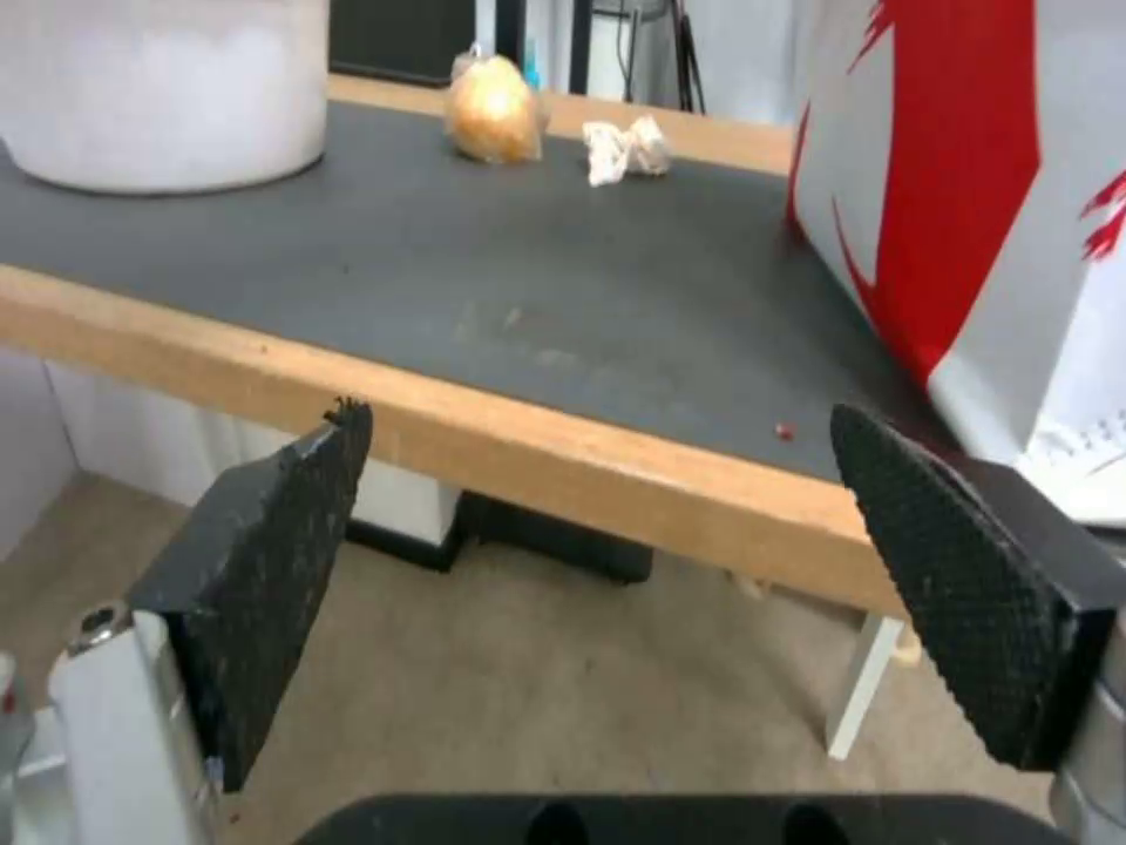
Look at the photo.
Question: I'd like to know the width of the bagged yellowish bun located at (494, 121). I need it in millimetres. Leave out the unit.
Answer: 77

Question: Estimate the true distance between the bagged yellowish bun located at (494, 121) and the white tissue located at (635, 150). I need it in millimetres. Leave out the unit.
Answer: 118

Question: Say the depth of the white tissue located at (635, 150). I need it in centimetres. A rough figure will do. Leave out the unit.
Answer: 48

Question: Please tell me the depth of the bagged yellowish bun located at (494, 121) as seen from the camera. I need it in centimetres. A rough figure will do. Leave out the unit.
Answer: 46

